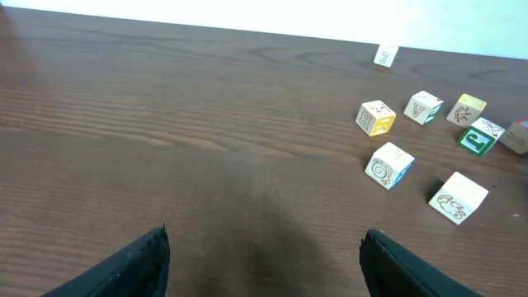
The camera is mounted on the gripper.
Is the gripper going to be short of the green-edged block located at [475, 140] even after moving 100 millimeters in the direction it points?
yes
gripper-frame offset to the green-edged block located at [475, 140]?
247 millimeters right, 57 millimeters down and 216 millimeters forward
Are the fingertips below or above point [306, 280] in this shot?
above
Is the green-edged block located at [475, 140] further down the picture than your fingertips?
no
